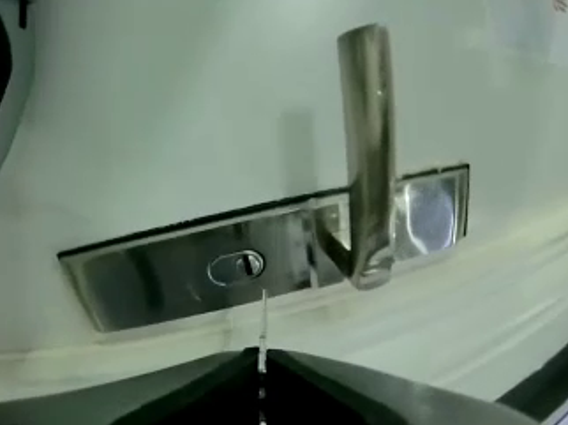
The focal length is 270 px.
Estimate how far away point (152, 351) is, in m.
0.19
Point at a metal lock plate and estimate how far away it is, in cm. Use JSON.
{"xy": [159, 279], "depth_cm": 17.9}
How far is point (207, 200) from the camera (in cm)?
17.6
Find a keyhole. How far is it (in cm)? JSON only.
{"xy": [235, 268], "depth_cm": 18.4}
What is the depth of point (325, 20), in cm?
14.6
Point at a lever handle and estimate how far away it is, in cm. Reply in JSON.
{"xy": [362, 133], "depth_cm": 11.7}
